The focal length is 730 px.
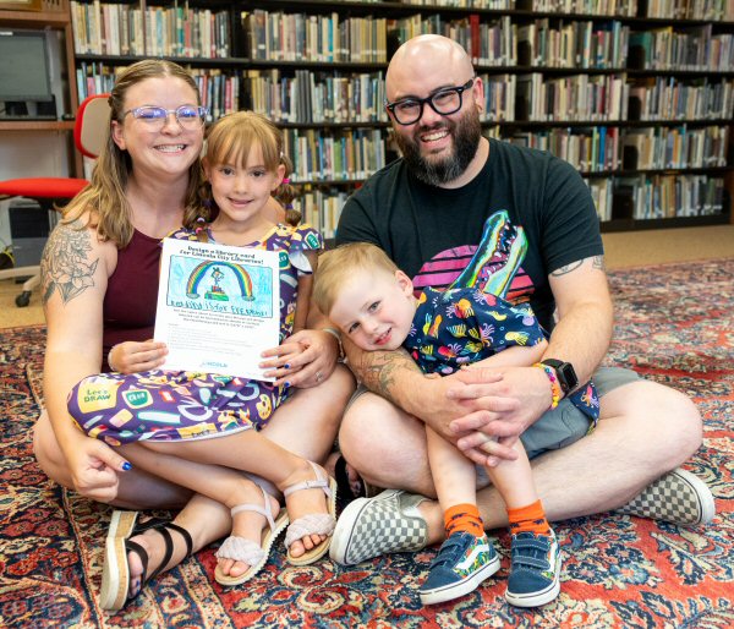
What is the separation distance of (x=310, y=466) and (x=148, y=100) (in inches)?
33.7

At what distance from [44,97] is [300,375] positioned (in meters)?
3.44

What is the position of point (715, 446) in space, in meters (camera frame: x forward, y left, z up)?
(1.91, -0.91, -0.35)

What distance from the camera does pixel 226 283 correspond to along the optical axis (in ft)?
5.11

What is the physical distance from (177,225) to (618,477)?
1.09 m

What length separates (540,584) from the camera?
3.97 ft

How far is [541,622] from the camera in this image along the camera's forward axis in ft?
3.87

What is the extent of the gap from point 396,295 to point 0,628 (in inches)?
36.1

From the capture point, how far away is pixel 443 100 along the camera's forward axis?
170 centimetres

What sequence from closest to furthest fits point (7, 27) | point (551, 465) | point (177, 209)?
point (551, 465) → point (177, 209) → point (7, 27)

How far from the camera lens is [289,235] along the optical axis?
166 cm

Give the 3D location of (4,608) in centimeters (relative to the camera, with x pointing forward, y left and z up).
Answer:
(124, 62, -50)

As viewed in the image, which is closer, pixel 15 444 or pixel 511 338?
pixel 511 338

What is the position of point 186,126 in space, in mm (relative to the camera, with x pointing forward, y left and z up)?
(1573, 390, 406)

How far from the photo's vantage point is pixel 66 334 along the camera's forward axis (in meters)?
1.50

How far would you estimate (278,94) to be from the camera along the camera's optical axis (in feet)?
16.3

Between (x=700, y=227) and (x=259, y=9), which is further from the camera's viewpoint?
(x=700, y=227)

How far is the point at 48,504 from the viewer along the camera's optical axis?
1650 millimetres

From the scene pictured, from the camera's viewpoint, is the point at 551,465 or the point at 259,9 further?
the point at 259,9

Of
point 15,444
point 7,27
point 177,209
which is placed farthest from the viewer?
point 7,27

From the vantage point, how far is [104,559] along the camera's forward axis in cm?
126

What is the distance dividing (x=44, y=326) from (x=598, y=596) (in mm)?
2823

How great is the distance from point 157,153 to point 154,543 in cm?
80
